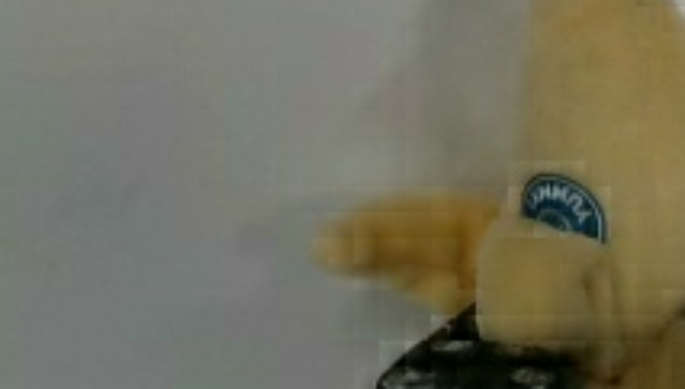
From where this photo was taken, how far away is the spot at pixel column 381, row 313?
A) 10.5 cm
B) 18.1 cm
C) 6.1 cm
B) 18.1 cm
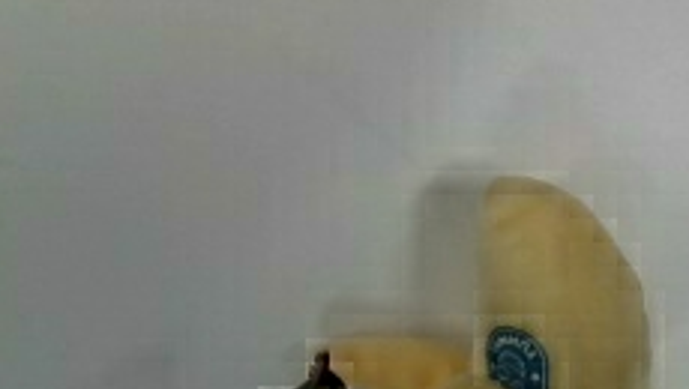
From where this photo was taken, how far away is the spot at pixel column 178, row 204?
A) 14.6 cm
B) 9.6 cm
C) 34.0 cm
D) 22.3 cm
D) 22.3 cm
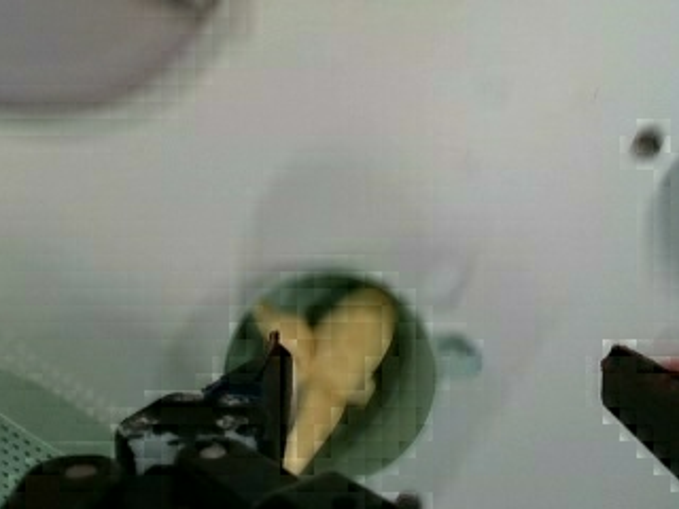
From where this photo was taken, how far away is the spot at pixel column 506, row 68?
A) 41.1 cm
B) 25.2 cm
A) 41.1 cm
